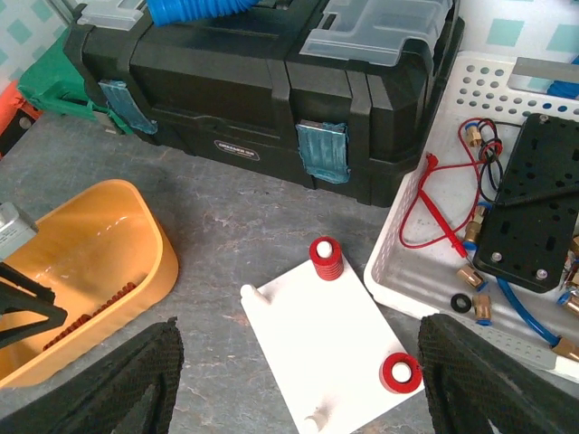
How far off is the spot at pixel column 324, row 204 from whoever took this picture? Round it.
The spot at pixel column 324, row 204 sits about 42cm away.
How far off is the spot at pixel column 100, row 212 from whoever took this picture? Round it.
The spot at pixel column 100, row 212 sits about 44cm away.
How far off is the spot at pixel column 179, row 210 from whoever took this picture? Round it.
The spot at pixel column 179, row 210 sits about 46cm away.
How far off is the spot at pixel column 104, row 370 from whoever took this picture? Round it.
The spot at pixel column 104, row 370 sits about 6cm away.
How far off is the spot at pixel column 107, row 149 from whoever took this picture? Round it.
The spot at pixel column 107, row 149 sits about 54cm away.
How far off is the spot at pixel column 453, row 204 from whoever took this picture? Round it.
The spot at pixel column 453, row 204 sits about 39cm away.
